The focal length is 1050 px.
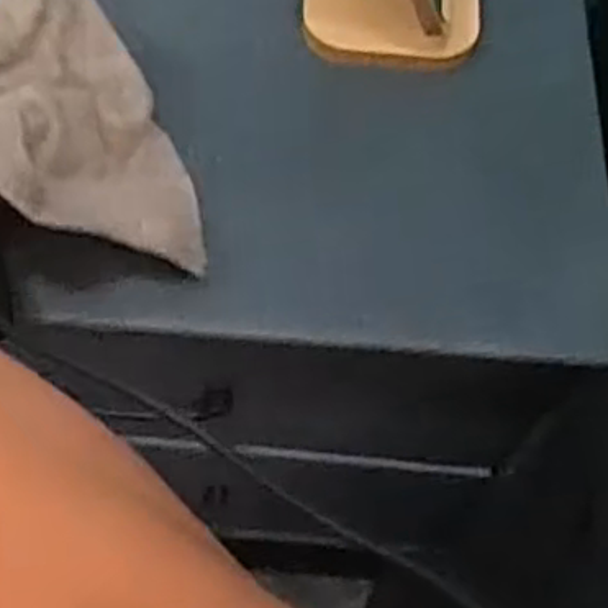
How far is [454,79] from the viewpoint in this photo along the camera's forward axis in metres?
0.602

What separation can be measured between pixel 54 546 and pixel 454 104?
0.394m

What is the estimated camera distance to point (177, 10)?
62.2 centimetres

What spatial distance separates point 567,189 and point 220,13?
226mm

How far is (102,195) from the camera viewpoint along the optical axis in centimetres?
48.0

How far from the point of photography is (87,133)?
1.605 ft

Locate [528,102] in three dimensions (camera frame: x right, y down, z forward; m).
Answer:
(0.120, -0.109, 0.583)

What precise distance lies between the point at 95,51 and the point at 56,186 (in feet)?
0.258

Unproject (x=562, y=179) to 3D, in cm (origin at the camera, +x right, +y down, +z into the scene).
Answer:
(13.1, -6.4, 55.7)

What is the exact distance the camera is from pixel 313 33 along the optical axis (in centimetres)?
57.6

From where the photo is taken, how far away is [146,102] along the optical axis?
0.517m

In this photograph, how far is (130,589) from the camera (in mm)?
257

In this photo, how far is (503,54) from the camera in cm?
60.3

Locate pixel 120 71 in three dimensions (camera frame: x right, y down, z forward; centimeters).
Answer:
(-9.1, -11.5, 51.3)

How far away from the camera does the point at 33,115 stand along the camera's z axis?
46.1 cm
